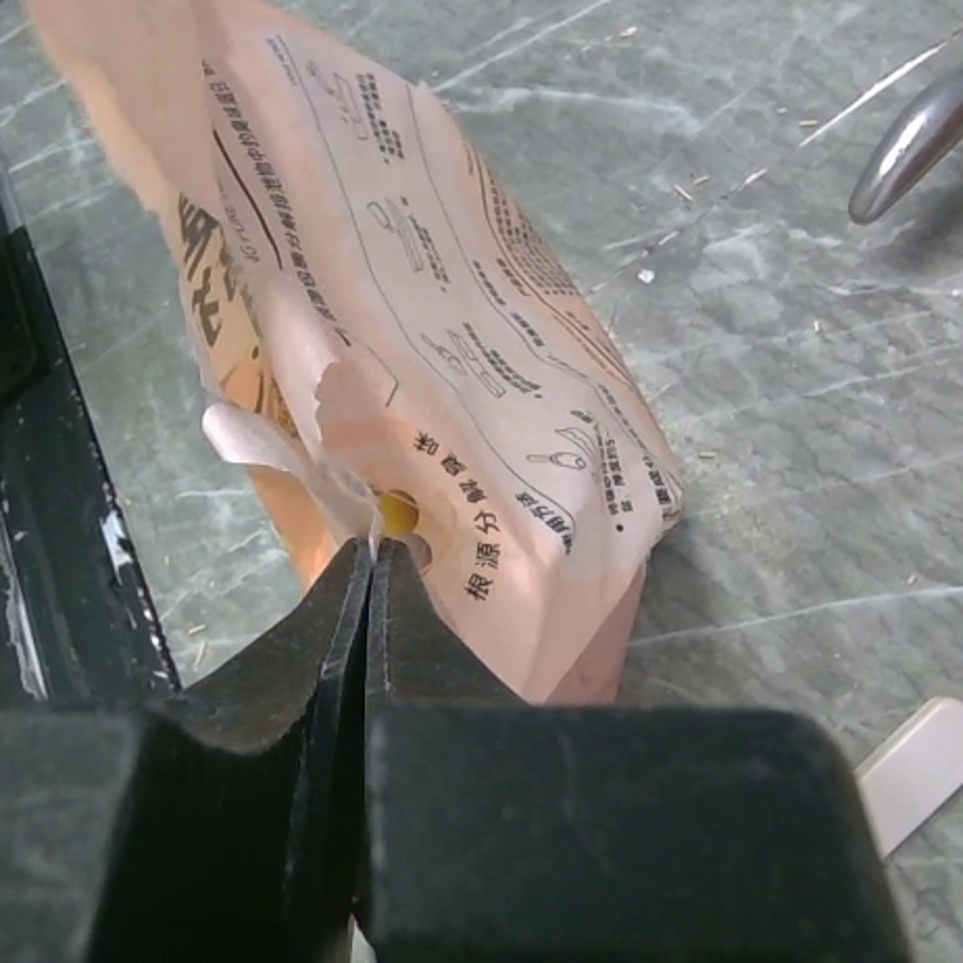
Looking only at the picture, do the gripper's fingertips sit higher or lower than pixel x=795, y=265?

lower

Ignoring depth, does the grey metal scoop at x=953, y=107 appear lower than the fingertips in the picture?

no

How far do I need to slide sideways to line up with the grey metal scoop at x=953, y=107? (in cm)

17.5 cm to the right

